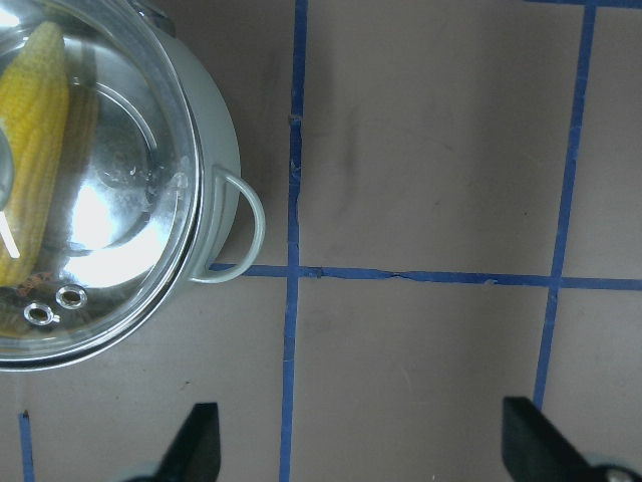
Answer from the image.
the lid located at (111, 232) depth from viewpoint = 14 inches.
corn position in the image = (35, 131)
